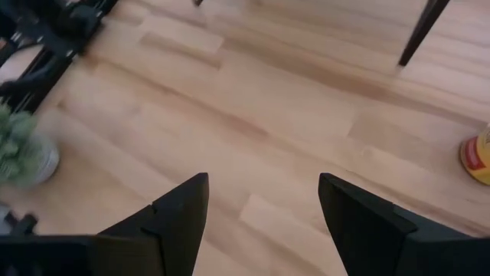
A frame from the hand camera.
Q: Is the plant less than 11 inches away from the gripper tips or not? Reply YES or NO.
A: NO
